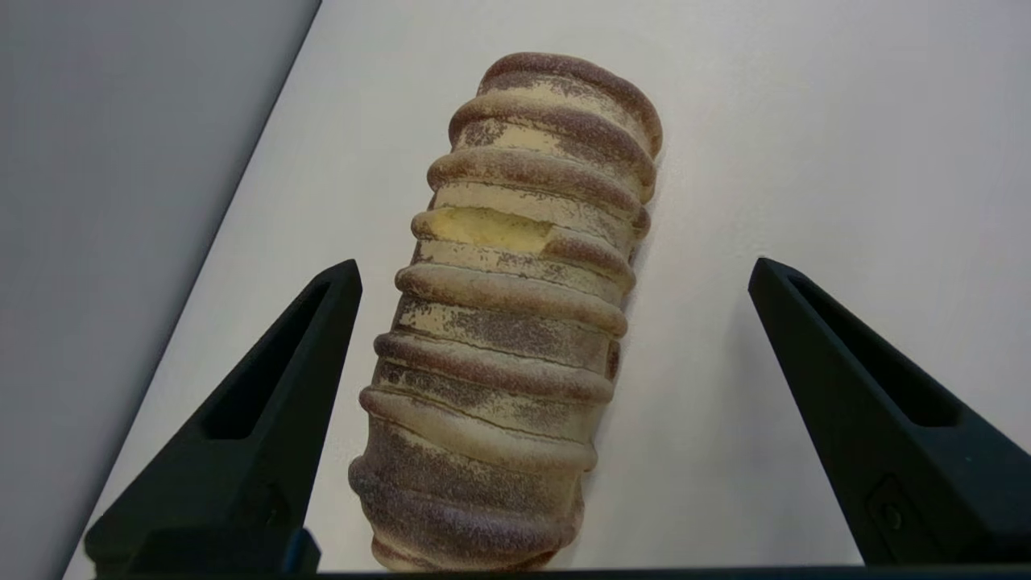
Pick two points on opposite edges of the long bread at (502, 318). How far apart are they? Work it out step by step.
Actual size ≈ 6.3 cm
Edges: (400, 293), (619, 347)
Size in pixels = √((619 − 400)² + (347 − 293)²) = 226 px
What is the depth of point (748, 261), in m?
0.166
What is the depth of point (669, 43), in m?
0.185
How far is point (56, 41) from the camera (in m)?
0.153
